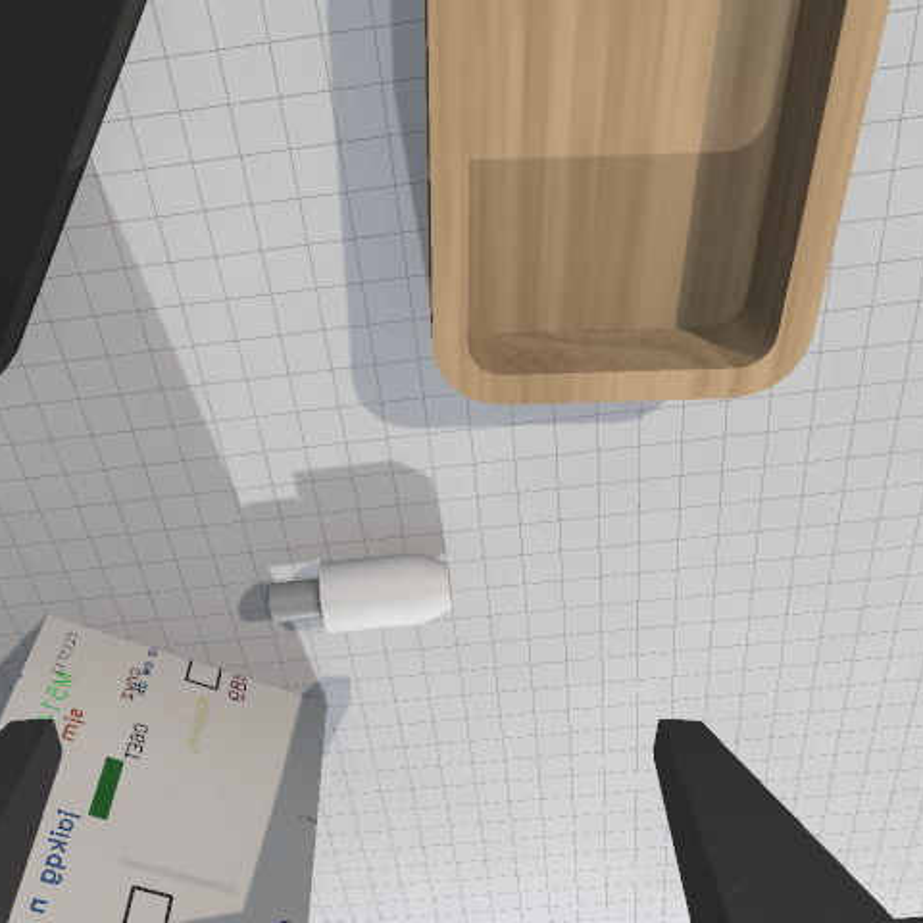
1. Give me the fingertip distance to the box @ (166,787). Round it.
8 centimeters from the fingertips.
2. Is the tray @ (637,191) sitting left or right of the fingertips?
Easy: right.
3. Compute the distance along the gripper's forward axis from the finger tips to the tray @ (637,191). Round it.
Approximately 7 centimeters.
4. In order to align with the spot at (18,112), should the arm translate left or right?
Left.
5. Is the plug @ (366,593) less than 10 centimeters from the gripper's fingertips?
Yes.
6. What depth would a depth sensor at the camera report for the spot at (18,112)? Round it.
About 16 centimeters from the camera.
